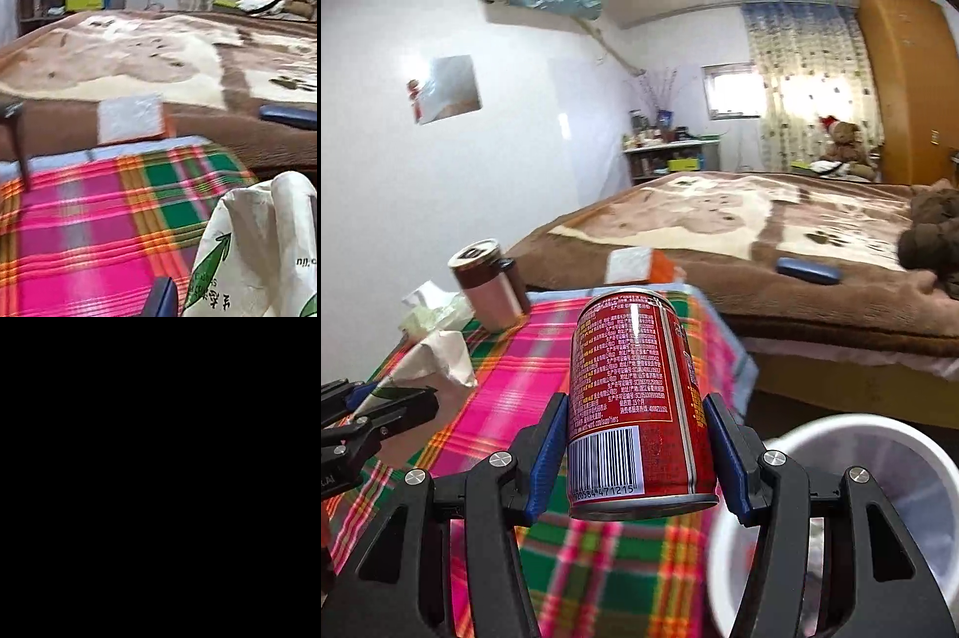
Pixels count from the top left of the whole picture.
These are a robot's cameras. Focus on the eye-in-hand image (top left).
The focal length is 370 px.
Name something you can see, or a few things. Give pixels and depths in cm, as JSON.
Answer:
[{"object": "plaid tablecloth", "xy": [0, 306], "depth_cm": 26.5}, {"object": "crumpled white paper bag", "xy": [264, 299], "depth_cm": 9.3}, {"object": "bed", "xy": [240, 77], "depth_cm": 93.9}, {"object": "blue case", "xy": [295, 117], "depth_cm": 70.1}]

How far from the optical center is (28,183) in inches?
14.15

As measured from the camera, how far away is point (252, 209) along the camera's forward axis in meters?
0.11

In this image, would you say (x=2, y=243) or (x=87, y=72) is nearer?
(x=2, y=243)

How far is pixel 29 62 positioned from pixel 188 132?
59.3 centimetres

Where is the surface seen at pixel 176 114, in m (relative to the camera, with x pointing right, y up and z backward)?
(0.032, 0.084, -0.700)

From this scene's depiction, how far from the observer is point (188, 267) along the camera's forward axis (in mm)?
299

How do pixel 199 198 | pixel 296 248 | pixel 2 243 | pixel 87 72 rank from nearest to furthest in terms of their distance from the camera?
pixel 296 248 → pixel 2 243 → pixel 199 198 → pixel 87 72

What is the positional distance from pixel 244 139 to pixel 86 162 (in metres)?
0.29

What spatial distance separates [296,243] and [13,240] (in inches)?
11.94

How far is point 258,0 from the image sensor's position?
225.4cm

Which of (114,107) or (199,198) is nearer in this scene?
(199,198)

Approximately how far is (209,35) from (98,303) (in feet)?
4.22

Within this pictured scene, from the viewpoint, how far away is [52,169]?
0.43 m

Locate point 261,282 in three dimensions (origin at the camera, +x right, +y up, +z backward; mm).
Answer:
(28, -35, -96)

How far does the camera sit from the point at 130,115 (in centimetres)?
50.4

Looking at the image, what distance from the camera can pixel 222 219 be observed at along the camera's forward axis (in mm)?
112

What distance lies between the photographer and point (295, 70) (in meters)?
1.05
